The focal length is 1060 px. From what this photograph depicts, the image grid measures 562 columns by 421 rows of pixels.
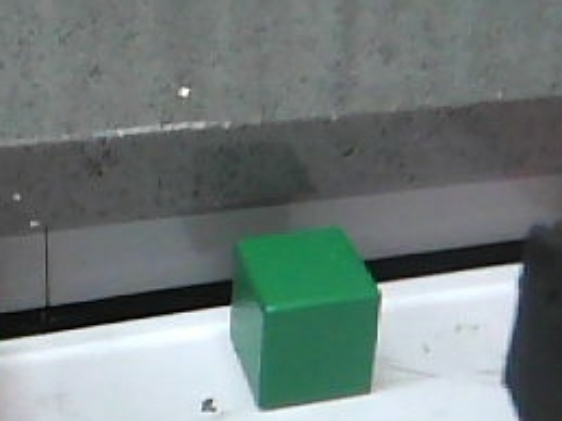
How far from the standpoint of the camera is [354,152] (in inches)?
18.57

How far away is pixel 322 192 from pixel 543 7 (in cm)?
19.5

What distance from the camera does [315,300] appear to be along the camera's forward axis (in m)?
0.423

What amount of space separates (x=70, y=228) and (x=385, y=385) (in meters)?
0.146

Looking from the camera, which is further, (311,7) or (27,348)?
(311,7)

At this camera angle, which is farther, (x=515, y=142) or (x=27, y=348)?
(x=515, y=142)

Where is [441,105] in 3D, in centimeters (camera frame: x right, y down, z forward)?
(7.1, -4.6, 47.1)

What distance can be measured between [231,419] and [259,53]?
0.566 feet

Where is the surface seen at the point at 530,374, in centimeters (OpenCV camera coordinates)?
(2.5, 1.6, 11.1)

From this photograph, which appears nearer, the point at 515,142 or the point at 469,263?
the point at 515,142

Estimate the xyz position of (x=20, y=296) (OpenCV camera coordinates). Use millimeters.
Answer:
(-112, 36, 471)

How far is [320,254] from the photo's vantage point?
449mm

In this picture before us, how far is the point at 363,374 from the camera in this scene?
44.6cm

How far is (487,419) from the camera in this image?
1.458 feet

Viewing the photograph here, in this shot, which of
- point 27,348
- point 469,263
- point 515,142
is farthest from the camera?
point 469,263

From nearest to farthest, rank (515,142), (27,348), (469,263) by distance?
(27,348)
(515,142)
(469,263)

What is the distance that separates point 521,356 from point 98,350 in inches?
14.59

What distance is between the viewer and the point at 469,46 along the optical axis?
529 mm

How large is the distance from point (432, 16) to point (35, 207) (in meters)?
0.243

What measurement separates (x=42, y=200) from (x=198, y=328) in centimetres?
9.3

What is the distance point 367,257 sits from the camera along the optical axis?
1.671 ft

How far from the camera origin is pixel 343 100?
469mm

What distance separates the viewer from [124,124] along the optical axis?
17.24 inches
